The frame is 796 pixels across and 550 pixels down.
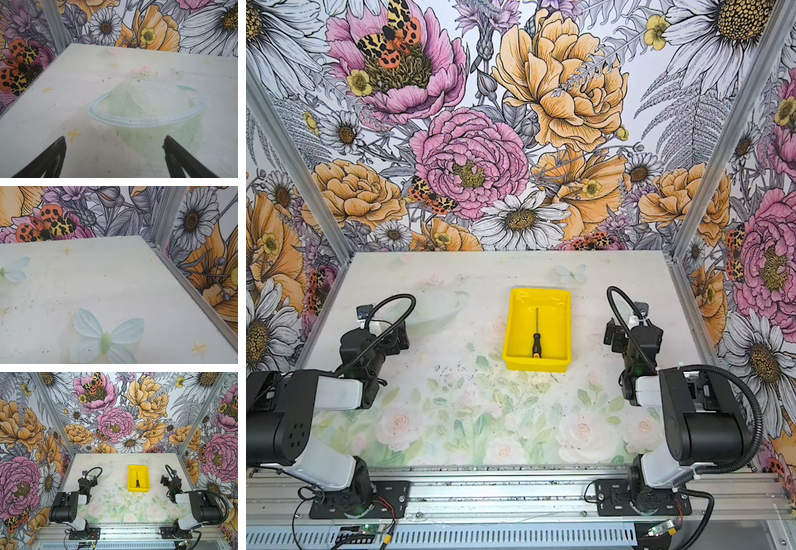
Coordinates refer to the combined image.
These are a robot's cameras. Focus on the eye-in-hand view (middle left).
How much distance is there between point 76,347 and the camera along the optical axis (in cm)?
18.9

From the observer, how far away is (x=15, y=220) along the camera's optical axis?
1.178 ft

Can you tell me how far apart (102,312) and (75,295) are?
5.5cm

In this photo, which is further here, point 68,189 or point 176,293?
point 68,189

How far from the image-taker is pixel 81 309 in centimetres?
23.8

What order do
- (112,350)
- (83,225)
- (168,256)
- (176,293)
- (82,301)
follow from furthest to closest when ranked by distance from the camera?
(168,256), (83,225), (176,293), (82,301), (112,350)

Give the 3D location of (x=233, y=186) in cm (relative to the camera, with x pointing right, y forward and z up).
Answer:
(18.3, 32.9, 13.3)

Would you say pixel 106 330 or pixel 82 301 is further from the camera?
pixel 82 301

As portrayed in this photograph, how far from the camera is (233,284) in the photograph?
1.066 ft

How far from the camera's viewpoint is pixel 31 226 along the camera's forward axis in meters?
0.378

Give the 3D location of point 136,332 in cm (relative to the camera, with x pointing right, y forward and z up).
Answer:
(2.4, 22.3, -7.8)

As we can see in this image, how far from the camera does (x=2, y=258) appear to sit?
0.311 metres

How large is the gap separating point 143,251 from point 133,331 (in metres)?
0.216

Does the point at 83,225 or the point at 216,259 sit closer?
the point at 216,259

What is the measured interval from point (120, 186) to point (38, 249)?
0.235m

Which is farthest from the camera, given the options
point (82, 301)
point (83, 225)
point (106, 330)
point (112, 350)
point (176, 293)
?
point (83, 225)

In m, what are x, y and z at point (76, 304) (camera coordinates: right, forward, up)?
(-0.070, 0.244, -0.046)

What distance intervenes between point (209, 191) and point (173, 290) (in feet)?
0.655

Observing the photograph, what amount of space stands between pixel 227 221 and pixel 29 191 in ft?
1.287

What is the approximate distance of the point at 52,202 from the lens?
37.1cm

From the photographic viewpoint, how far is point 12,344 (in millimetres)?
175

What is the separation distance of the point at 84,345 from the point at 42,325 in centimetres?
6.9

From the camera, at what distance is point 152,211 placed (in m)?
0.469
